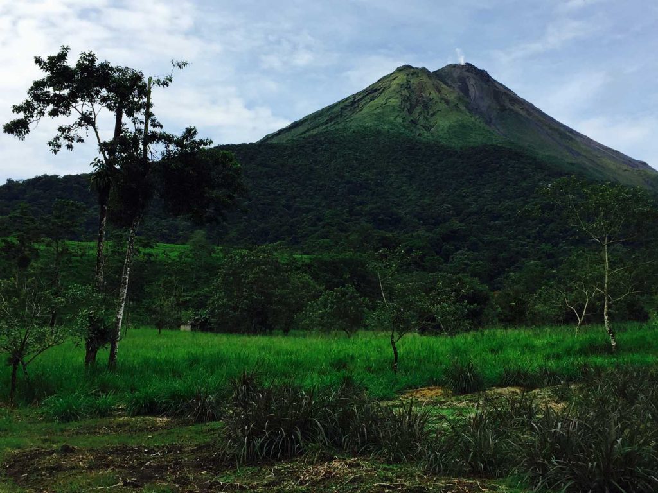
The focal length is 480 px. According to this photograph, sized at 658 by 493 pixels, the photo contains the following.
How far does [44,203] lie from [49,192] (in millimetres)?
5607

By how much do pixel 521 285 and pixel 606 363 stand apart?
1422 inches

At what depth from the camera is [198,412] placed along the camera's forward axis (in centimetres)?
844

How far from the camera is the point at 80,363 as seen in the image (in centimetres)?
1291

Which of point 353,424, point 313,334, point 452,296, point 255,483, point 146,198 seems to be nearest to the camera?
point 255,483

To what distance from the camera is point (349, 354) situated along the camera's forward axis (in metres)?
14.3

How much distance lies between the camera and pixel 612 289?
2464cm

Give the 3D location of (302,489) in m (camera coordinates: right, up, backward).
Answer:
(-0.26, -2.38, -4.68)

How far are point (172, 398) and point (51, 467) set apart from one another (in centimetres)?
346

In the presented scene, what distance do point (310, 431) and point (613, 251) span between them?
189 feet

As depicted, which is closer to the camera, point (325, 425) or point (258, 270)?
point (325, 425)

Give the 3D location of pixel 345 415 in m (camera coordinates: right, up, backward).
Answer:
(0.21, -2.20, -6.22)

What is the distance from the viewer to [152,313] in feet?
111

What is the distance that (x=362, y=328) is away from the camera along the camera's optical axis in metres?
30.2

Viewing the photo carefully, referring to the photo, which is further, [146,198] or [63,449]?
[146,198]

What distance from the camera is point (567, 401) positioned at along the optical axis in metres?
8.50

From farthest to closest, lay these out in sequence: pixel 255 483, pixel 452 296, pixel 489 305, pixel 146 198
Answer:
pixel 489 305 > pixel 452 296 > pixel 146 198 > pixel 255 483

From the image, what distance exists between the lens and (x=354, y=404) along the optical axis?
250 inches

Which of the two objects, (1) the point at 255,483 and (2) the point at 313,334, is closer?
(1) the point at 255,483

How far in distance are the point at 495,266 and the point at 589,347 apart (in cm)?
6352

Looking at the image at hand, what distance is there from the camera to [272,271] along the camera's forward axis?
3350 centimetres

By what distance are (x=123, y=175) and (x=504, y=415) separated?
1063cm

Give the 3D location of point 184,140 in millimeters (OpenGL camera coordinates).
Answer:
(-4005, 2934, -13266)
